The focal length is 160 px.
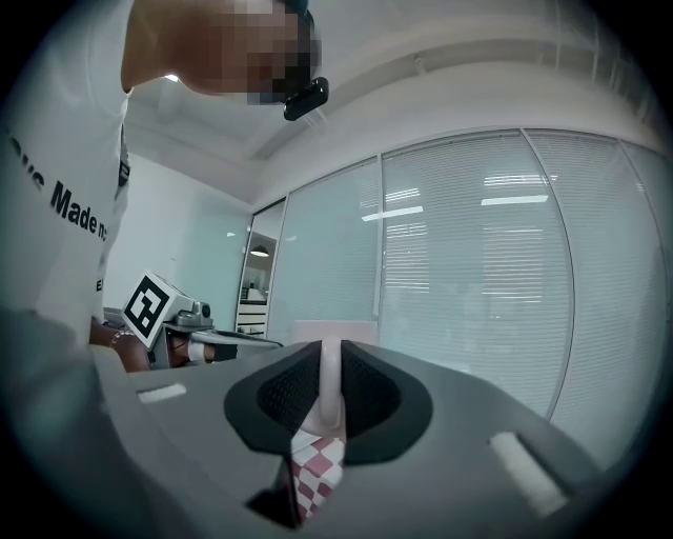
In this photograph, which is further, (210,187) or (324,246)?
(210,187)

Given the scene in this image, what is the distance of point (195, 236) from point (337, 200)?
2396 mm

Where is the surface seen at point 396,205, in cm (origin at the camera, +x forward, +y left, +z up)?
(112.3, -45.6, 46.7)

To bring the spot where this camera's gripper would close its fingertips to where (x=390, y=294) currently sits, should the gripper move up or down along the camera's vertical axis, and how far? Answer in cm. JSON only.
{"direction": "down", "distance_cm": 13.0}

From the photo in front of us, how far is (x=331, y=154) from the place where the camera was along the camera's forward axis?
5.614 feet

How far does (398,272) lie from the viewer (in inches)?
40.84

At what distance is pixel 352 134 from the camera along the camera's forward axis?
157.1cm

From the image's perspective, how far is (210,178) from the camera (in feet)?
7.41

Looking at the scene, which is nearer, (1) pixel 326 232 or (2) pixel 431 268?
(2) pixel 431 268

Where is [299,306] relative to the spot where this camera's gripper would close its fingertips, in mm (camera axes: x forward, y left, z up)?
(1431, 372, -344)

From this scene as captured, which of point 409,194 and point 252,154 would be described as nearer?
point 409,194

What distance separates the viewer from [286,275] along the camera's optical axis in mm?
1758

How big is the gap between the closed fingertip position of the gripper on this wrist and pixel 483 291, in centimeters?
102.4

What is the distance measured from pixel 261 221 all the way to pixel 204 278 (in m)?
1.40

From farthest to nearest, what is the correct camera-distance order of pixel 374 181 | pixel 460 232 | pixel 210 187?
pixel 210 187
pixel 374 181
pixel 460 232

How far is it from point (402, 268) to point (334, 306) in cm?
60.9

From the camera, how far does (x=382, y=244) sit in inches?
44.84

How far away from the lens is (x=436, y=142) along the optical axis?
0.97 meters

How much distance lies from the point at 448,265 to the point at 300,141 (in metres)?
2.95

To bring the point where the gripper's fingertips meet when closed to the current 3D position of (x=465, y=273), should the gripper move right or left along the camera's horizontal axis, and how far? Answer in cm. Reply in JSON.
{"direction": "right", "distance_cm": 75.9}

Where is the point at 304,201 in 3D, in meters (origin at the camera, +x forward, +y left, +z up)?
(1.827, 0.396, 0.796)

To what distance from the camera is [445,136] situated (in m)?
0.92

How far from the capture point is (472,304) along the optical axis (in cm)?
72.7

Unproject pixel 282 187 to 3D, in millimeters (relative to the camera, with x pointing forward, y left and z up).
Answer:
(2250, 851, 1233)

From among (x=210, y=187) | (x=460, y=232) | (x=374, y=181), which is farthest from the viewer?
(x=210, y=187)

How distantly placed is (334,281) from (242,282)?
215.9cm

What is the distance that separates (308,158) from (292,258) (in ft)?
4.88
